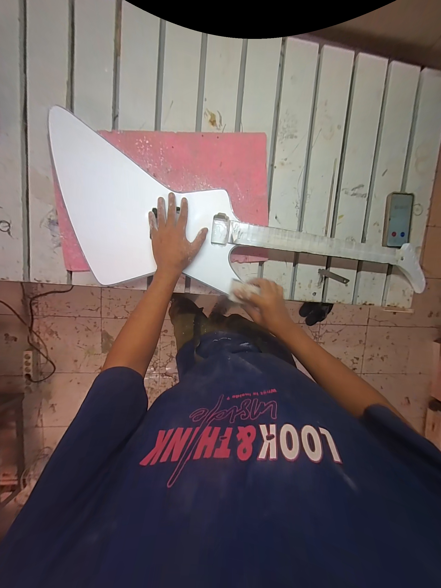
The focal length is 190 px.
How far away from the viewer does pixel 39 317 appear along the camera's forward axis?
123.2 centimetres

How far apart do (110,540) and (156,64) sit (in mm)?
837

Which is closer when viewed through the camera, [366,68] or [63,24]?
[63,24]

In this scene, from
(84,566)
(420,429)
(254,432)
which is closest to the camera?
(84,566)

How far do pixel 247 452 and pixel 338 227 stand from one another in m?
0.608

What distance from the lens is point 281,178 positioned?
0.523 meters

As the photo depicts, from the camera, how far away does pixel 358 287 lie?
1.927 ft

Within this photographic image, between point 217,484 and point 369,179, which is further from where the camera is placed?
point 369,179

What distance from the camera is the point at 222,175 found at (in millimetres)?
498

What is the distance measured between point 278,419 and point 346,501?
0.090 meters

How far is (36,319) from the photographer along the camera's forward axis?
1.224 meters

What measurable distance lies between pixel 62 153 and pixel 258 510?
2.284ft

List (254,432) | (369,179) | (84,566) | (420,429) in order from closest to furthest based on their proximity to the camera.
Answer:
(84,566) → (254,432) → (369,179) → (420,429)

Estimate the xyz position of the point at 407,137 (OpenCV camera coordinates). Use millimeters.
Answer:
(542, -454, 544)

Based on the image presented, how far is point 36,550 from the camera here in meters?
0.149

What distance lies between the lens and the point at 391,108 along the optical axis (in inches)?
21.06

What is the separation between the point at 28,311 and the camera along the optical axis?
1213 millimetres

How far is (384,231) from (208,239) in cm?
53.6

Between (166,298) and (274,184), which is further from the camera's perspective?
(274,184)

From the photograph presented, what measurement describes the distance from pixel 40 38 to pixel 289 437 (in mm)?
938

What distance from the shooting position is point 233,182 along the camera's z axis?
19.81 inches

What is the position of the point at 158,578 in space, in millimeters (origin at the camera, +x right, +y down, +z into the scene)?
(-44, 205, 135)

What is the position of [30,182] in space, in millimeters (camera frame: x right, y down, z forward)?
(-476, -278, 468)
